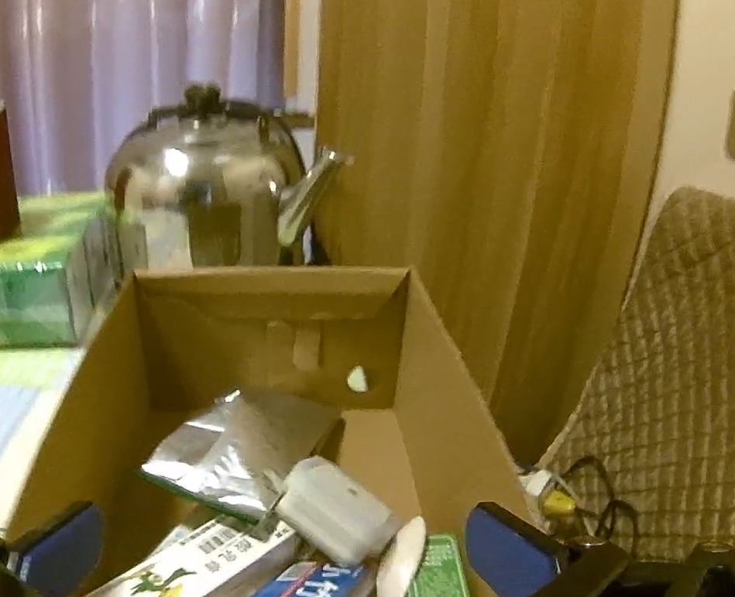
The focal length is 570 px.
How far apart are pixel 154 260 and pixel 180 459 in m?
0.312

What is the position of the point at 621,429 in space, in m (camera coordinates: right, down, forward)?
(0.347, 0.164, 0.715)

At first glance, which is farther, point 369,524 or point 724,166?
point 724,166

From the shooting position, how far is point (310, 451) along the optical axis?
35.7 cm

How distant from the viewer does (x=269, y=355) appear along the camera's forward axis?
1.431ft

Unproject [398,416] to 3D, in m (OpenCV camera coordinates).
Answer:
(0.026, 0.094, 0.461)

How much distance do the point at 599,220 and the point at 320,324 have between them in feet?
1.761

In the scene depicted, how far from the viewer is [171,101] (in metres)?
1.367

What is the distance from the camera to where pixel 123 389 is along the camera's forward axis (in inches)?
14.29

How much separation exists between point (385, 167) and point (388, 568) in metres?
0.532

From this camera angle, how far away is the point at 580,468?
78.4 cm

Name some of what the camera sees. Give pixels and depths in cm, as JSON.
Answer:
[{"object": "silver foil pouch", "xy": [224, 452], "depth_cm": 31.4}, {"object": "white-green medicine carton", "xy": [185, 588], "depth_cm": 24.4}, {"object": "steel kettle", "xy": [208, 197], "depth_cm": 55.2}, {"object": "open cardboard box", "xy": [448, 344], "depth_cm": 33.5}, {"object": "quilted chair", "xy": [727, 375], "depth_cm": 54.4}, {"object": "white square night light", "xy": [336, 510], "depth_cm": 29.1}]

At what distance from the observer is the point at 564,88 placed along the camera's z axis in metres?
0.699

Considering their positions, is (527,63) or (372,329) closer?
(372,329)

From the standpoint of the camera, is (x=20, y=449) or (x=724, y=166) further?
(x=724, y=166)

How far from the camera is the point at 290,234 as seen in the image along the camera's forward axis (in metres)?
0.578

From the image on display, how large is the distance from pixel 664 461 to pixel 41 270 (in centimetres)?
71.5

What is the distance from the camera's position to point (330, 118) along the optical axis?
673mm
